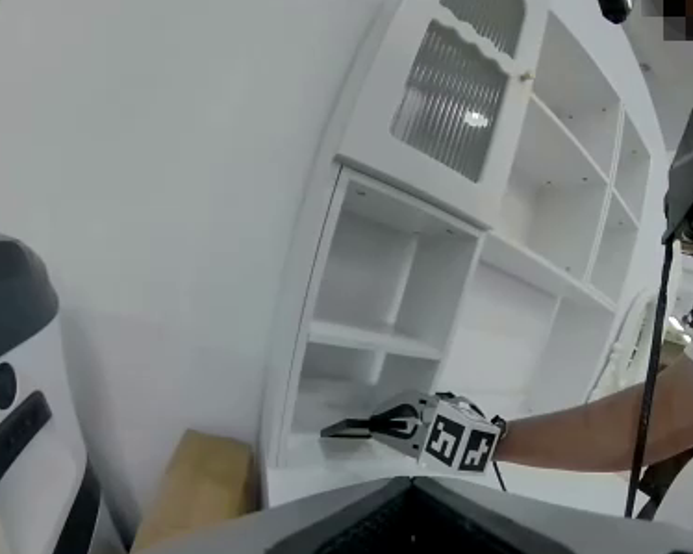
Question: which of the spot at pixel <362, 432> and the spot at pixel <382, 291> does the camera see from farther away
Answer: Of the spot at pixel <362, 432> and the spot at pixel <382, 291>, the camera is farther from the spot at pixel <382, 291>.

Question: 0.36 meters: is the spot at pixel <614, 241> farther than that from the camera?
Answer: Yes

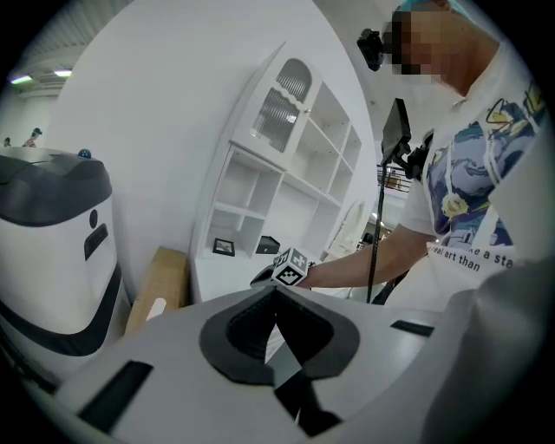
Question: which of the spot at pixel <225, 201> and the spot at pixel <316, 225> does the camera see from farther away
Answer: Of the spot at pixel <225, 201> and the spot at pixel <316, 225>, the camera is farther from the spot at pixel <316, 225>.

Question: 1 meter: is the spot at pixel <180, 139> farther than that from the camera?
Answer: No

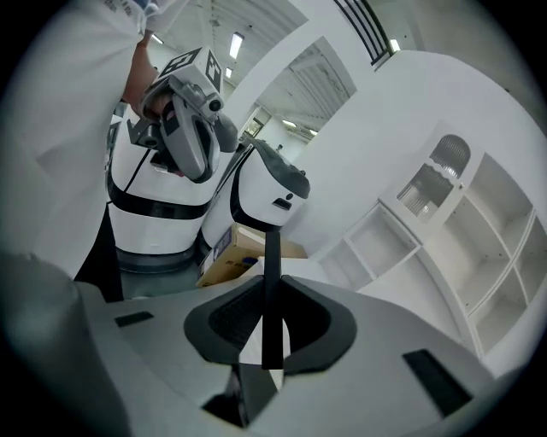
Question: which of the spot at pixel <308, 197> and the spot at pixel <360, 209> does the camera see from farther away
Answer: Of the spot at pixel <308, 197> and the spot at pixel <360, 209>, the camera is farther from the spot at pixel <308, 197>.

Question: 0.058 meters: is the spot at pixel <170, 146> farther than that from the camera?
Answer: Yes

